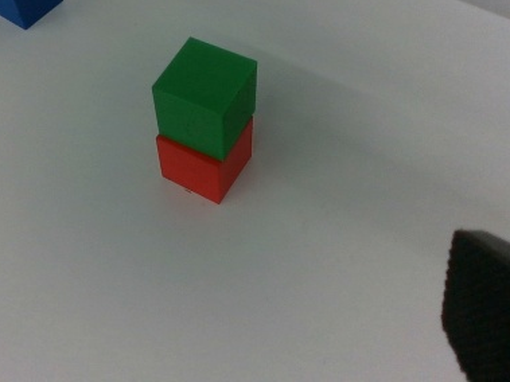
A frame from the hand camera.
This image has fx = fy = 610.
Along the approach direction, how far must the gripper still advance to reach the green cube?
The green cube lies ahead of the gripper tips, along the gripper axis, by 261 mm.
hand lined up w/ the green cube to within 10 mm?
No.
